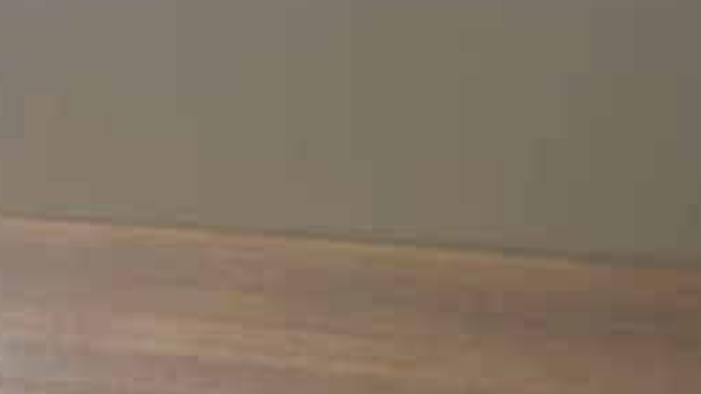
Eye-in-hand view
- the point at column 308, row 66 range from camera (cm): 60.4
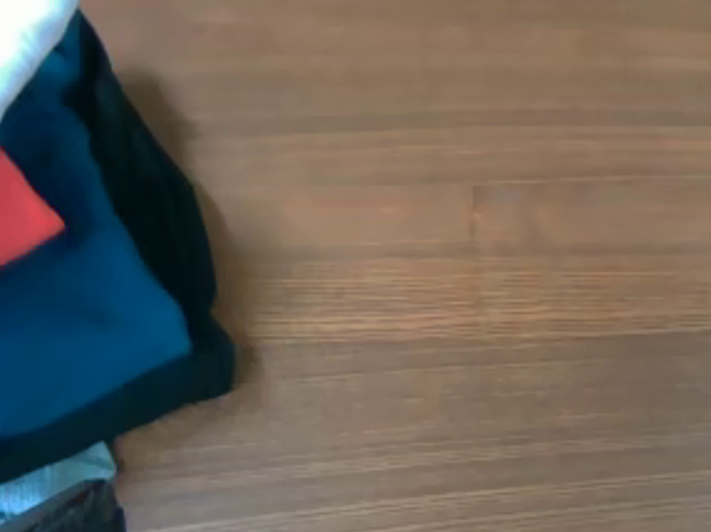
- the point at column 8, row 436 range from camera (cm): 34.8
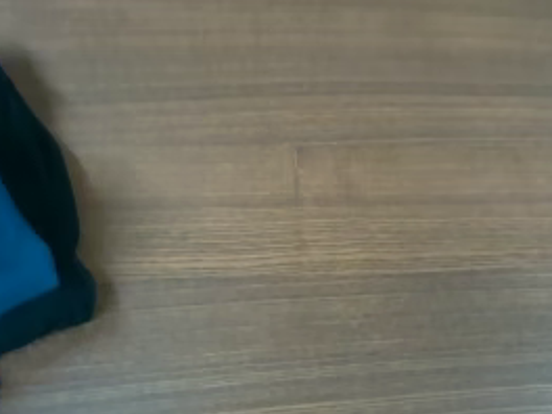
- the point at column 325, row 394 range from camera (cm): 39.1
